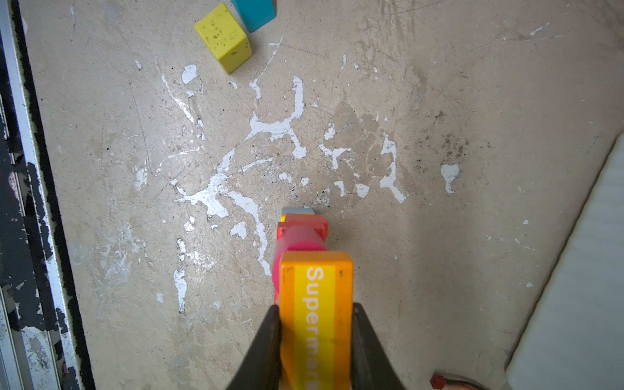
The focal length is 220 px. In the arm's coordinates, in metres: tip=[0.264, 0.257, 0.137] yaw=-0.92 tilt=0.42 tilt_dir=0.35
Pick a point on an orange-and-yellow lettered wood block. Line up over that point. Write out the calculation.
Orange-and-yellow lettered wood block: pixel (315, 274)
Where the gripper would land: (309, 318)
Offset right in the image ≈ 0.001 m
Offset up in the image ≈ 0.023 m
Image right, in the arm's axes = (cos(yaw), sin(yaw)) = (cos(-0.92), sin(-0.92)) = (0.606, -0.796)
Image up, in the arm's axes = (-sin(yaw), cos(yaw)) = (0.796, 0.606)
Move = offset right × image right + offset up × image up = 0.001 × (0.606, -0.796) + 0.023 × (0.796, 0.606) = (0.019, 0.013) m
New position = tip + move = (0.264, 0.257) + (0.019, 0.013) = (0.283, 0.270) m
Distance to move = √(0.019² + 0.013²) = 0.023 m
Lined up already (within 0.02 m)? 0.023 ≥ 0.02, so no
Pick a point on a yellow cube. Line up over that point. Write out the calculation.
Yellow cube: pixel (219, 30)
Where the gripper would land: (309, 318)
Offset right in the image ≈ -0.057 m
Offset up in the image ≈ 0.164 m
Image right, in the arm's axes = (cos(yaw), sin(yaw)) = (cos(-0.92), sin(-0.92)) = (0.606, -0.796)
Image up, in the arm's axes = (-sin(yaw), cos(yaw)) = (0.796, 0.606)
Move = offset right × image right + offset up × image up = -0.057 × (0.606, -0.796) + 0.164 × (0.796, 0.606) = (0.096, 0.145) m
New position = tip + move = (0.264, 0.257) + (0.096, 0.145) = (0.360, 0.402) m
Distance to move = √(0.096² + 0.145²) = 0.174 m
Lined up already (within 0.02 m)? 0.174 ≥ 0.02, so no
